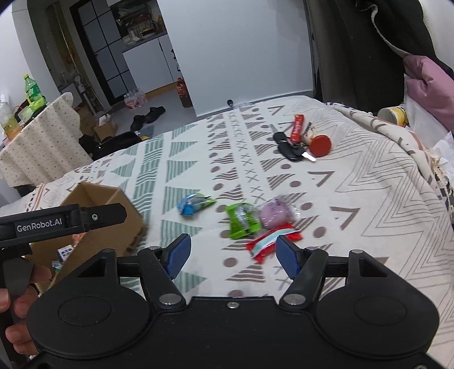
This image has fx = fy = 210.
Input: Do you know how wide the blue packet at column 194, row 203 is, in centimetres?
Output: 3.0 centimetres
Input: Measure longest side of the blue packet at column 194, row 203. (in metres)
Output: 0.049 metres
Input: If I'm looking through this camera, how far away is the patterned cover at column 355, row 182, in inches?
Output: 11.4 inches
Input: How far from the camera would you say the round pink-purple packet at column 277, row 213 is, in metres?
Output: 0.277 metres
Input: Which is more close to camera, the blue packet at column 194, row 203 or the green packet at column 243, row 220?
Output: The green packet
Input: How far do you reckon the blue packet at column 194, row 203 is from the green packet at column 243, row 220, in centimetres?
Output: 8.7 centimetres
